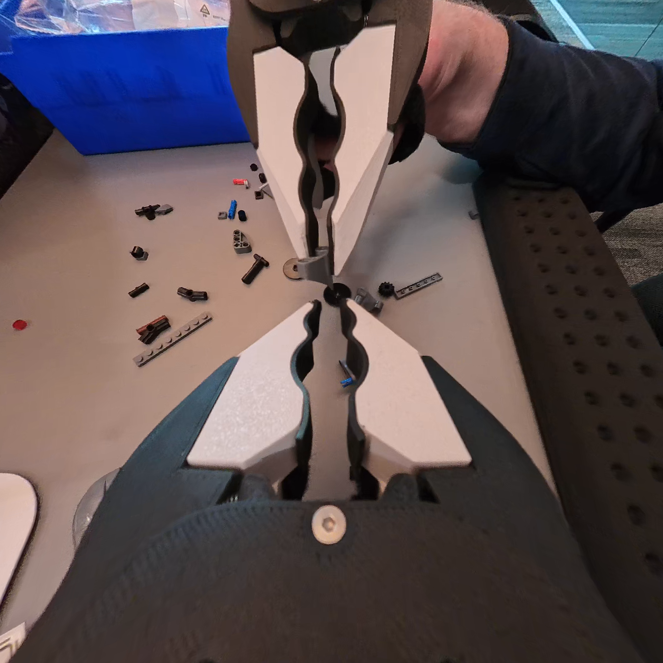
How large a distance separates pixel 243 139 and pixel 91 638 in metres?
0.409

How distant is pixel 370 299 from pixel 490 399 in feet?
0.393

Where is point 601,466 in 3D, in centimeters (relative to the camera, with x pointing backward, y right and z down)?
(-16.8, 16.3, 8.2)

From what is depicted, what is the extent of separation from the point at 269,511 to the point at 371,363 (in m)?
0.053

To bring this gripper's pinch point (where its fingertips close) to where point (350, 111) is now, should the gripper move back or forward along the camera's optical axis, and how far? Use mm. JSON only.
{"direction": "back", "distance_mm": 31}

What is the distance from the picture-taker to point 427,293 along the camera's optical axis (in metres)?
0.246

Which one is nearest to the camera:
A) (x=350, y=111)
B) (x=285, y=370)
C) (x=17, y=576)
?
(x=285, y=370)

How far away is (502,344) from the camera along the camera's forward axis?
0.739 ft

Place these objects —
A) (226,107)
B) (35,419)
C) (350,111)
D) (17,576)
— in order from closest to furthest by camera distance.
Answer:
(350,111)
(17,576)
(35,419)
(226,107)

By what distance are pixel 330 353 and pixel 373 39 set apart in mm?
175

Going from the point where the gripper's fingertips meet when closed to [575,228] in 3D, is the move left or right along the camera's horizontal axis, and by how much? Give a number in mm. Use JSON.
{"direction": "right", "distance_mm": 223}

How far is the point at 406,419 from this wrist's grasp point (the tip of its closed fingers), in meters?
0.090

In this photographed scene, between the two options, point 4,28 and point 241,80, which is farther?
point 4,28

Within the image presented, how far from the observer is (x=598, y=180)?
0.912 feet

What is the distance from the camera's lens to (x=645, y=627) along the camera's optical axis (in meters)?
0.138

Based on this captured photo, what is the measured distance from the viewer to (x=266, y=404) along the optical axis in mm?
77

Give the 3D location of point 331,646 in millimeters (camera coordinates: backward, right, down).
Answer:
(-37, 0, 42)

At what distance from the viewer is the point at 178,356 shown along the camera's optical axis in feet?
0.717

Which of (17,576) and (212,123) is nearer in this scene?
(17,576)

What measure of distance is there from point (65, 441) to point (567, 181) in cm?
48.6

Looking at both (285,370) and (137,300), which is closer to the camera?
(285,370)

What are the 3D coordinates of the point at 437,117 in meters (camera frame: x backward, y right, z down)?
(-0.225, 0.086, -0.173)

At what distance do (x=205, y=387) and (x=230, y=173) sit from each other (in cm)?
31.3

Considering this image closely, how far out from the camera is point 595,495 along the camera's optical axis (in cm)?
16.4

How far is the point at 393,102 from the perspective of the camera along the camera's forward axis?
0.381 ft

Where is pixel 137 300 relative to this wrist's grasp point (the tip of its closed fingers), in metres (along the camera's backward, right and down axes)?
(-0.089, -0.168, -0.012)

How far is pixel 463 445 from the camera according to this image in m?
0.066
